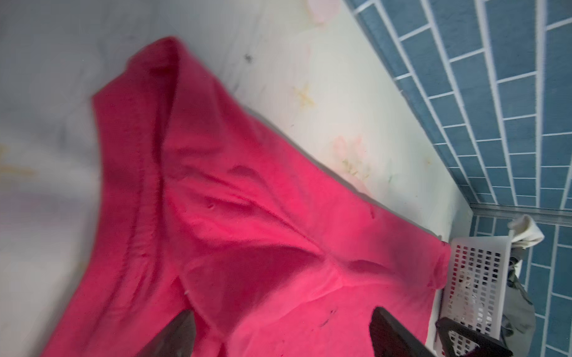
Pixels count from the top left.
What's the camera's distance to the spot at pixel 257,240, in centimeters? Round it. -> 16 centimeters
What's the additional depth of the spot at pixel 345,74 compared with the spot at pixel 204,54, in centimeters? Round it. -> 10 centimeters
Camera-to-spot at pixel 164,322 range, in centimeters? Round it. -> 12 centimeters
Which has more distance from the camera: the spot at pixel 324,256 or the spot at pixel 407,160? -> the spot at pixel 407,160
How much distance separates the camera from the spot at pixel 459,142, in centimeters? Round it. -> 45 centimeters
